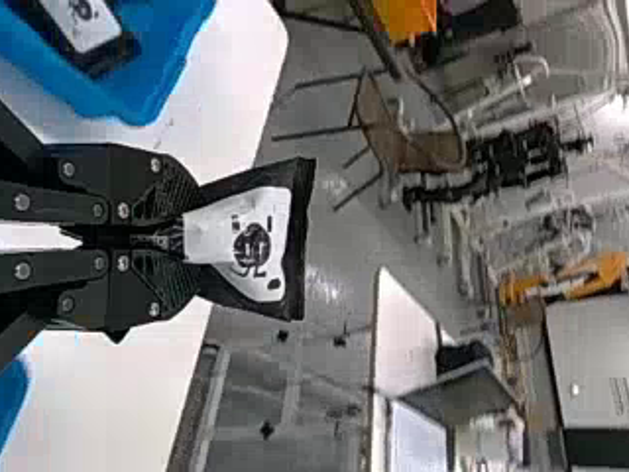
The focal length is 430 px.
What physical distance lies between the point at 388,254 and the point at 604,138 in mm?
1683

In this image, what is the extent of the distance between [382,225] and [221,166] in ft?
8.084

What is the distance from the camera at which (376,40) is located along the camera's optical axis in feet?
4.470

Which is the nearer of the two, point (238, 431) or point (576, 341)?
point (238, 431)

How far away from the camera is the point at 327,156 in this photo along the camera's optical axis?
2529mm

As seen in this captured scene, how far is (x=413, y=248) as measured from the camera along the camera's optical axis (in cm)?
339.5

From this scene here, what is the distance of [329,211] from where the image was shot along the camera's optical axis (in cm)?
240.6

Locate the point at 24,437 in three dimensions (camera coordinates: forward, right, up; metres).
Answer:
(0.343, -0.224, -0.156)

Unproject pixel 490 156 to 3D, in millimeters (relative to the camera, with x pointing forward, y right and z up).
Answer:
(2928, 1239, 562)

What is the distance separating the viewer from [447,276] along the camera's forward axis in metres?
4.043

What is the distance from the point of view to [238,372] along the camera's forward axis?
5.319ft

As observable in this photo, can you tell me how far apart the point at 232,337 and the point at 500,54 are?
4.324 m

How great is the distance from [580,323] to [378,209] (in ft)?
25.163

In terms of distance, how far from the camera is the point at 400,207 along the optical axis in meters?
3.322

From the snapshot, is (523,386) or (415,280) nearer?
(415,280)

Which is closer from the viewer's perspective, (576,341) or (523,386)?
(523,386)

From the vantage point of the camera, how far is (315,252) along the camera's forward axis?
2202 millimetres

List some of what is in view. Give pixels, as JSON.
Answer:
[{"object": "black package", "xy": [256, 236]}]
